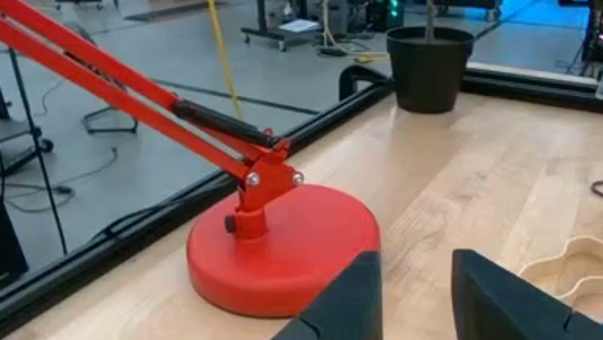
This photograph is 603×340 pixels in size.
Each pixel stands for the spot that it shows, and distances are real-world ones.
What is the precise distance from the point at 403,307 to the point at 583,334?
0.953ft

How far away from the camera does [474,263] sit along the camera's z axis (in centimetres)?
9.2

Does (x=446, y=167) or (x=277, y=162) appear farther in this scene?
(x=446, y=167)

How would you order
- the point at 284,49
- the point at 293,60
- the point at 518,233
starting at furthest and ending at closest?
the point at 284,49
the point at 293,60
the point at 518,233

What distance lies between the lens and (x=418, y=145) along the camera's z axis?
58.7 cm

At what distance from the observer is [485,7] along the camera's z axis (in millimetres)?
5129

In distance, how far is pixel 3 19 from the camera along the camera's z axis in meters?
0.257

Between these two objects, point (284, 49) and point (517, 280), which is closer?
point (517, 280)

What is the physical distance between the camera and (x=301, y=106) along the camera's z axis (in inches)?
126.05

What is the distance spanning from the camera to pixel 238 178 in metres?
0.353

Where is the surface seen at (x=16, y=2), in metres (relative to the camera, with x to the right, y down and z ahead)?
(-0.131, -0.078, 0.254)

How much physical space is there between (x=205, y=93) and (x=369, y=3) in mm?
2369

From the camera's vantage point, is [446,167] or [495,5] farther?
[495,5]

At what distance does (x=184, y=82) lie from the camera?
3.604 meters

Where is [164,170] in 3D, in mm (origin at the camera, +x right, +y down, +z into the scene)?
(-636, 5, 2504)

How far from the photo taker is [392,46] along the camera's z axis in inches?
25.80

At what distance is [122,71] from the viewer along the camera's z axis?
289 millimetres

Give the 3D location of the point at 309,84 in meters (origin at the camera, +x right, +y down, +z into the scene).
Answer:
(0.065, -0.601, 3.614)

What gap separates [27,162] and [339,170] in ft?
8.154

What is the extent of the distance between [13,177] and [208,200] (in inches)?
92.54

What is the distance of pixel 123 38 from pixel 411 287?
16.547ft

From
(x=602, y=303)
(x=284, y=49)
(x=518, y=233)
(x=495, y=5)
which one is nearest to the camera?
(x=602, y=303)

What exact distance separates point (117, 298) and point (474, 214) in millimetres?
296
